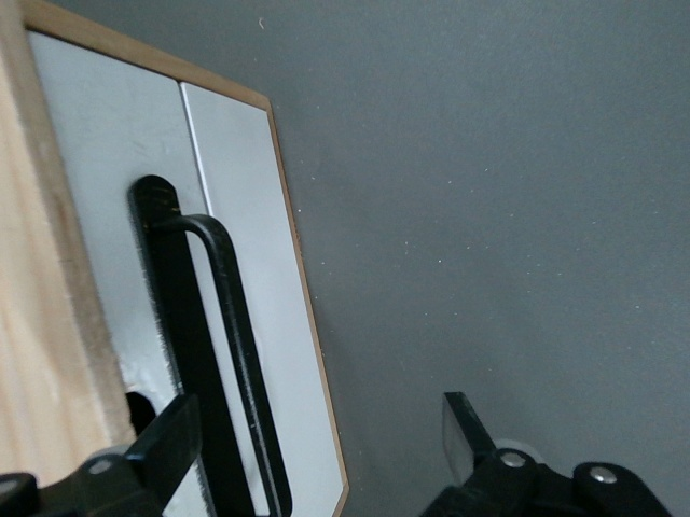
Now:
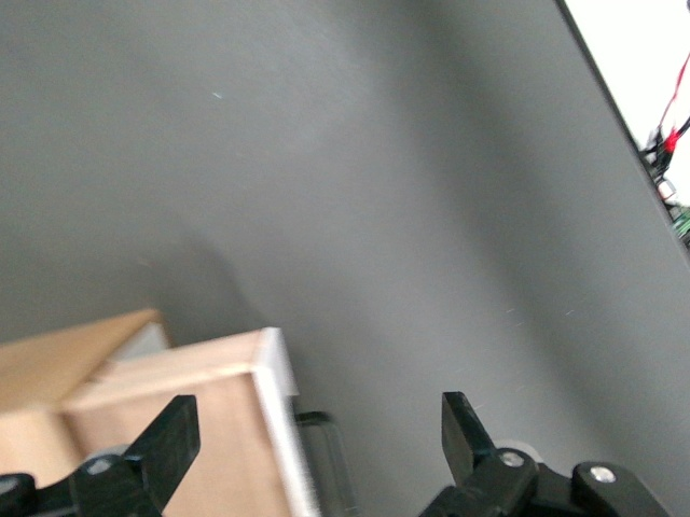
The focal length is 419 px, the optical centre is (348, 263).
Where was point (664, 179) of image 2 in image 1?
out of view
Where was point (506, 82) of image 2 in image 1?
out of view
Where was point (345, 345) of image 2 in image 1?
[563, 182]
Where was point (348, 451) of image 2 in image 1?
[538, 386]
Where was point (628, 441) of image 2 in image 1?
out of view
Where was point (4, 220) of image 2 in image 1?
out of view
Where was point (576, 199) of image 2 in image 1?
out of view
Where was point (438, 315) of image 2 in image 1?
out of view
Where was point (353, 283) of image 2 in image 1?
[596, 60]
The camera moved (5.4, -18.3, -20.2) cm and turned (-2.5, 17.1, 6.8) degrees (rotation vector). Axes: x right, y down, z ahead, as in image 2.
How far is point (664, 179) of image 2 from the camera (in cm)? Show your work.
Match in image 1: out of view, so can't triangulate
Depth: about 48.5 cm
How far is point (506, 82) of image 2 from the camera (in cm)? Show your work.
Match in image 1: out of view, so can't triangulate
Depth: about 45.3 cm
